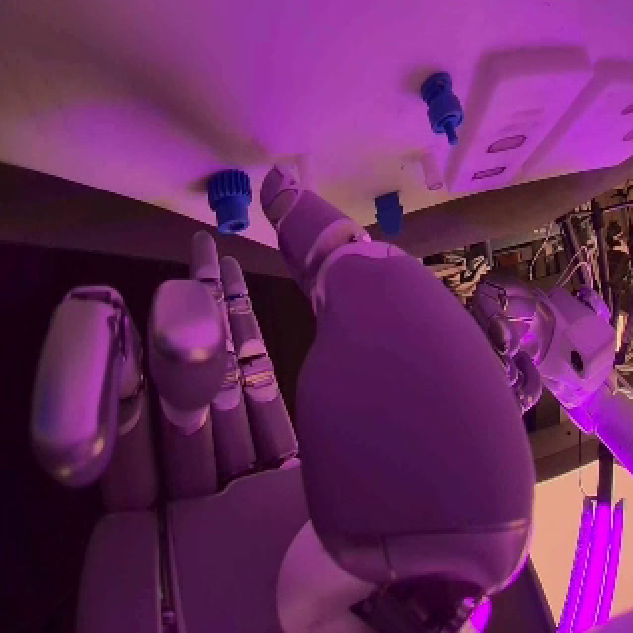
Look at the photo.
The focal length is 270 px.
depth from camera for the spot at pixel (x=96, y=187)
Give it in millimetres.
91 mm.
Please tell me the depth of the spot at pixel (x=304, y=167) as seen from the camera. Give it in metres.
0.119 m.
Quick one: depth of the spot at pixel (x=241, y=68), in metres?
0.064 m.
